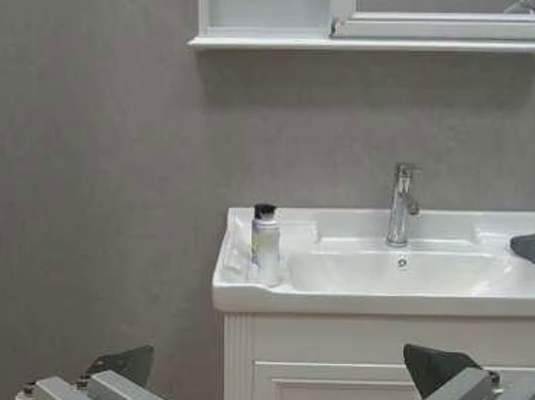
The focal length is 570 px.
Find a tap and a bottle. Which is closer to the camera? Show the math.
Tap: at (404, 205), depth: about 127.7 cm
Bottle: at (266, 233), depth: about 101.3 cm
Compare the depths: 101.3 < 127.7
Answer: bottle
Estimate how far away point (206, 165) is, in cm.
135.3
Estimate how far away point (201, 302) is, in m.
1.442
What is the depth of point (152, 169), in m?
1.360
